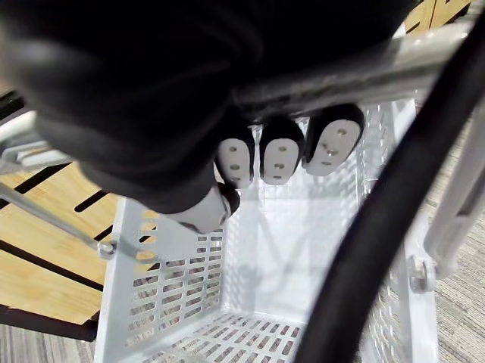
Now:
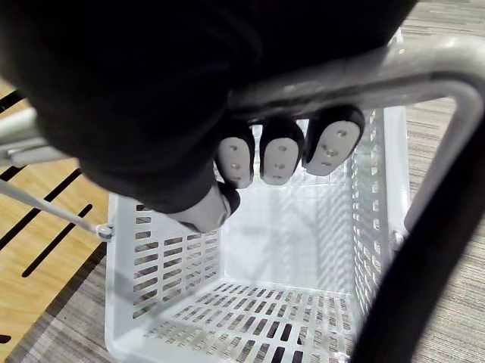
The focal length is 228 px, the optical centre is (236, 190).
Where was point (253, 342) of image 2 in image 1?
out of view
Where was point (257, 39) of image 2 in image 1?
on the gripper
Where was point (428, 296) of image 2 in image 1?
on the gripper
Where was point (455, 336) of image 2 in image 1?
out of view
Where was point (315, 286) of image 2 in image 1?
out of view
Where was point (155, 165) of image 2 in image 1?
on the gripper
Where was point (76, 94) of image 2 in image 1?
on the gripper
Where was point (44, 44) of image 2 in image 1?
on the gripper
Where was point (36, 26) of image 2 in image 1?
on the gripper
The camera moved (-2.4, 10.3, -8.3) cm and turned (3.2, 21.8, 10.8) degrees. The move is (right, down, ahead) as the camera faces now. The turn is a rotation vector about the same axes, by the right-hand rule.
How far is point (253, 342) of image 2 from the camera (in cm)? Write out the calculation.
In image 1: out of view, so can't triangulate
Depth ≈ 23.6 cm
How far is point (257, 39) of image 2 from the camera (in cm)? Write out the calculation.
In image 1: it moves with the camera, so can't triangulate
Depth ≈ 5.7 cm
